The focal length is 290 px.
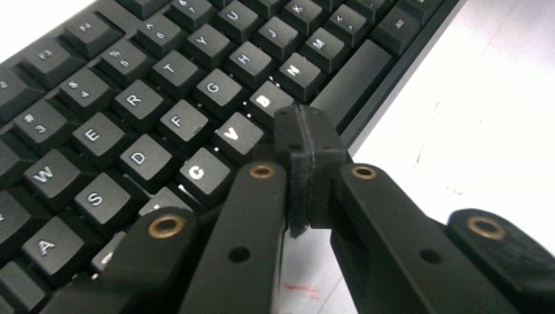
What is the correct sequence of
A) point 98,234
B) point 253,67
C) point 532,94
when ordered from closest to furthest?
point 98,234, point 253,67, point 532,94

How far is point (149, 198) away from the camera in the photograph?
3.87 inches

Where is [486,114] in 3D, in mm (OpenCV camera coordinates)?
(104, -21, 141)

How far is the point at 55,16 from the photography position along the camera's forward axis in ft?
0.471

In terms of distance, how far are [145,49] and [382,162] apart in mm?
114

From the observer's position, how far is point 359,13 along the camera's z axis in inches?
5.26

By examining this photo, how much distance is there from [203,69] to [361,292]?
97 millimetres

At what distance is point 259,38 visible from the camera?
12.3 centimetres

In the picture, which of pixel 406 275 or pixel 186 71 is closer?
pixel 406 275

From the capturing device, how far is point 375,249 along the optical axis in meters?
0.060

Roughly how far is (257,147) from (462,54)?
13.1 cm

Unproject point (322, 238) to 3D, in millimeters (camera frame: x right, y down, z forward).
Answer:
(18, 33, 114)

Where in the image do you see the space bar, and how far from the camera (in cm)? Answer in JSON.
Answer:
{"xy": [354, 75], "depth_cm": 12.2}

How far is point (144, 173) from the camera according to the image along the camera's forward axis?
97 millimetres

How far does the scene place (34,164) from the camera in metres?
0.095

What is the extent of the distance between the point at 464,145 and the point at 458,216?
0.279 ft

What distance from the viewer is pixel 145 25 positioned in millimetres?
118
